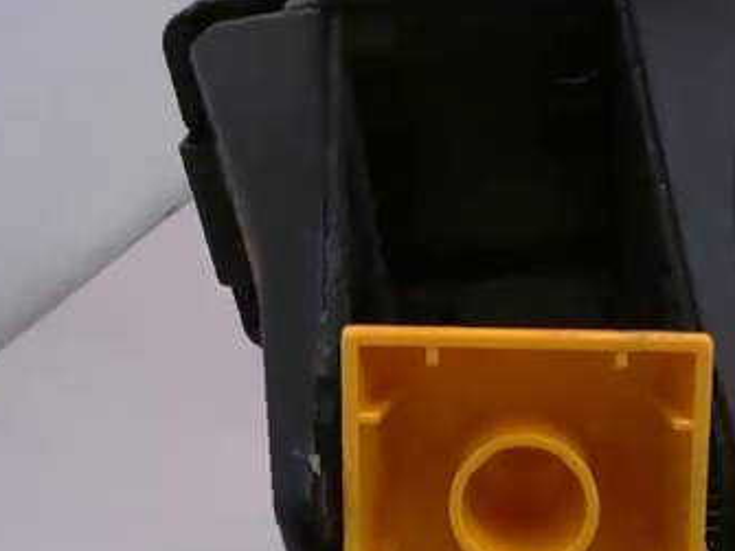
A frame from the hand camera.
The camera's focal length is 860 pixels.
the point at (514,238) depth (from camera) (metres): 0.15
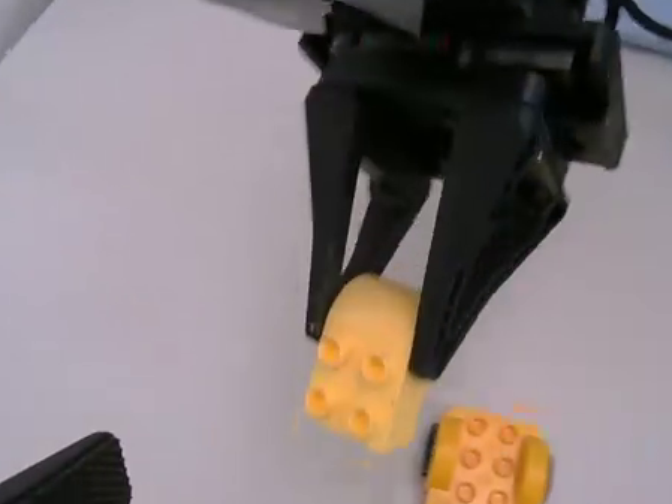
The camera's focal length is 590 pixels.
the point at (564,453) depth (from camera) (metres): 0.30
